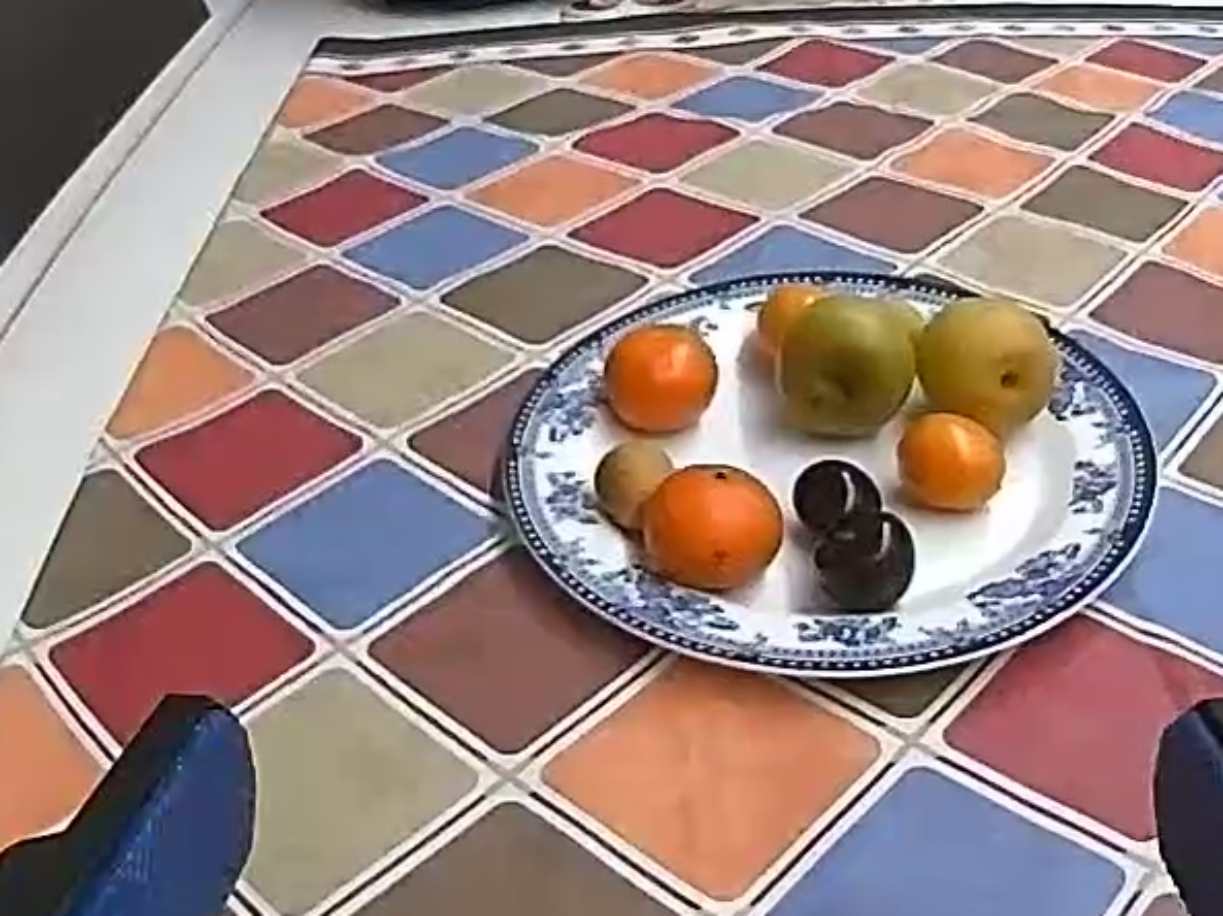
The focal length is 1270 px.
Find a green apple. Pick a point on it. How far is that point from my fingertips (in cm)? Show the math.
Where the fingertips would meet: at (700, 701), depth ≈ 13.1 cm
Green apple: at (986, 357), depth ≈ 41.9 cm
Ahead = object depth - fingertip depth = 41.9 - 13.1 = 28.8 cm
Right of the fingertips ≈ 9.5 cm
Down from the fingertips ≈ -3.9 cm
Total distance = sqrt(ahead^2 + right^2 + down^2) = sqrt(28.8^2 + 9.5^2 + (-3.9)^2) = 30.6 cm
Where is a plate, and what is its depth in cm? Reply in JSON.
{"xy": [999, 572], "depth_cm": 37.6}
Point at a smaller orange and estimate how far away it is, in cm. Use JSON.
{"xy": [654, 368], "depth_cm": 43.5}
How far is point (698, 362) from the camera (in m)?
0.44
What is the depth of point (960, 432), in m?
0.40
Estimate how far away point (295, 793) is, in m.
0.32
